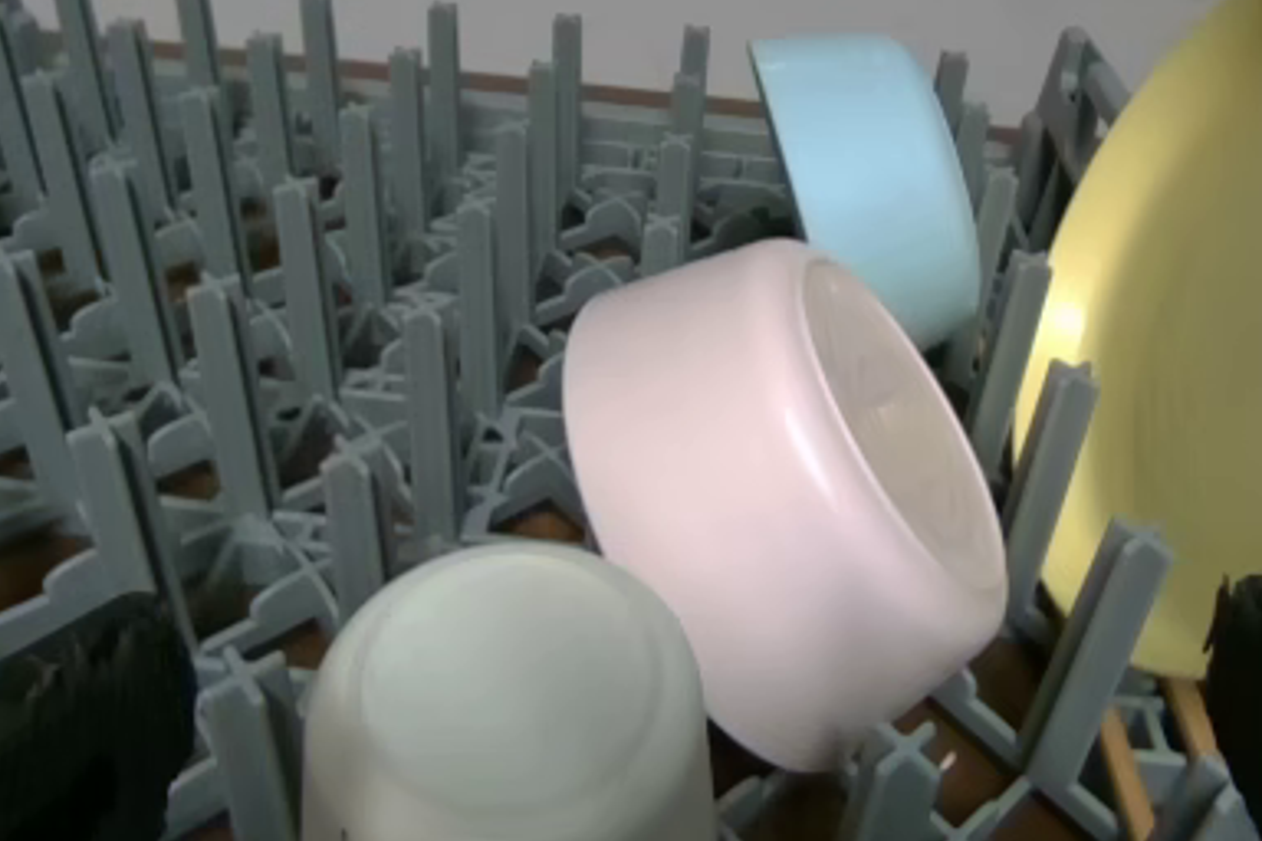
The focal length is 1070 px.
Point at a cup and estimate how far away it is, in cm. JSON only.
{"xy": [501, 698], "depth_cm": 15.2}
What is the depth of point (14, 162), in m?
0.429
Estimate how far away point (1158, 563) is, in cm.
20.8
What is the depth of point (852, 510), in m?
0.196
